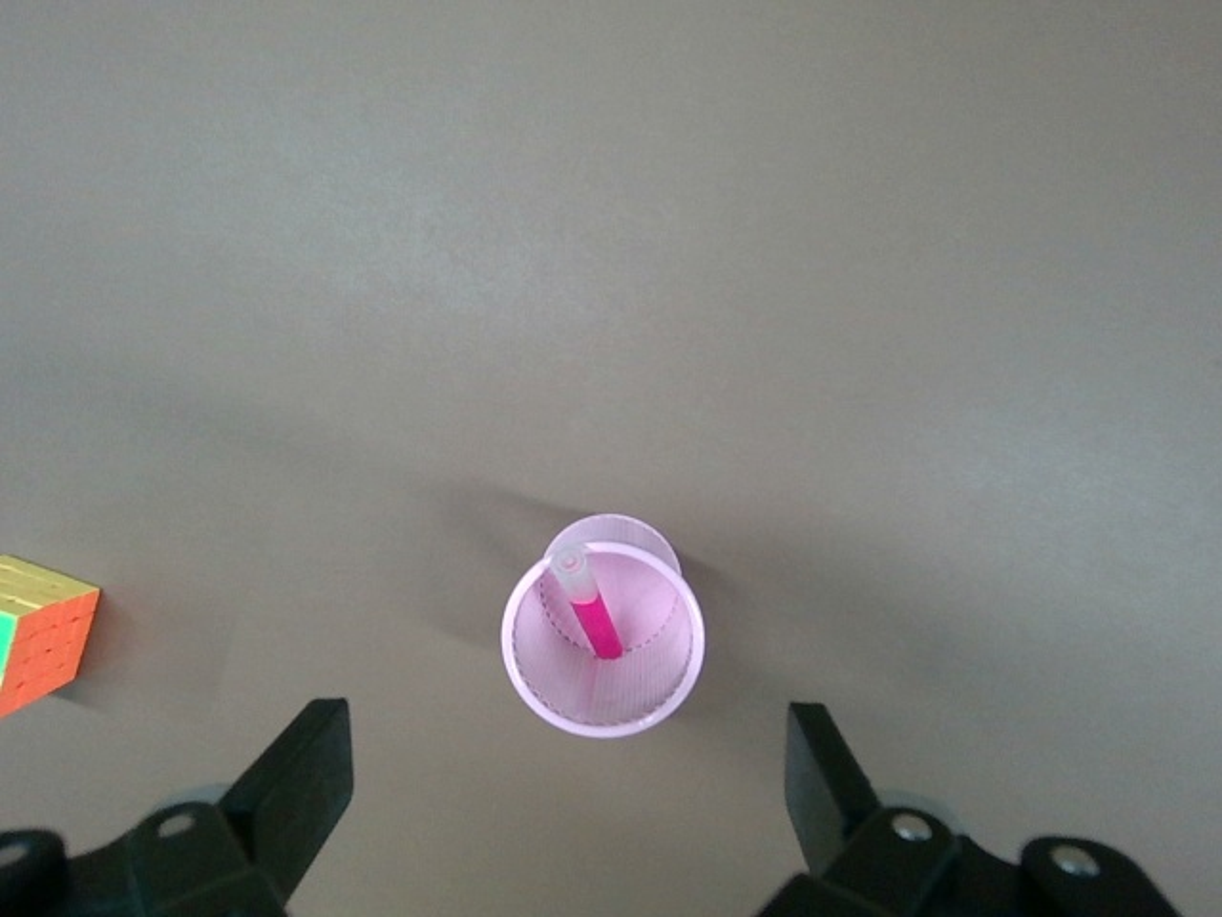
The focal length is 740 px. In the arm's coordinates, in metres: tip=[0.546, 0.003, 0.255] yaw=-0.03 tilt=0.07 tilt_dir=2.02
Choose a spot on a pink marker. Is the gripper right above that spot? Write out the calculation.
Pink marker: pixel (569, 568)
Spot straight below the gripper: (612, 567)
Offset right in the picture ≈ -0.013 m
Offset up in the picture ≈ 0.016 m
Picture right, in the arm's axes = (cos(yaw), sin(yaw)) = (cos(-0.03), sin(-0.03)) = (1.000, -0.030)
Picture up, in the arm's axes = (-sin(yaw), cos(yaw)) = (0.030, 1.000)
Move = offset right * picture right + offset up * picture up = -0.013 * (1.000, -0.030) + 0.016 * (0.030, 1.000) = (-0.013, 0.016) m
Goal = tip + move = (0.546, 0.003) + (-0.013, 0.016) = (0.533, 0.019) m
Length of the move = sqrt((-0.013)^2 + 0.016^2) = 0.021 m
Lined up (within 0.02 m)? 0.021 >= 0.02, so no
